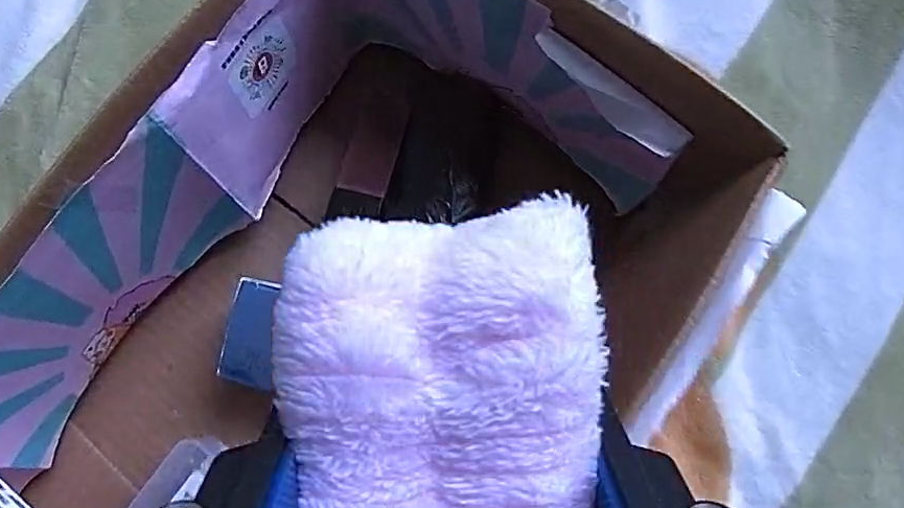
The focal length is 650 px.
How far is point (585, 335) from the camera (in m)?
0.094
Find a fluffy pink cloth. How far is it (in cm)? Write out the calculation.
Location: (440, 362)
Edge pixels: (293, 449), (598, 414)
Apparent size = √((598 − 293)² + (449 − 414)²) = 307 px
Physical size ≈ 4.8 cm
Distance = focal length × physical size ÷ apparent size = 650 × 4.8 ÷ 307 = 10.2 cm
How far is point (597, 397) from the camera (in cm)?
9.4
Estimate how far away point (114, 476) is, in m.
0.243
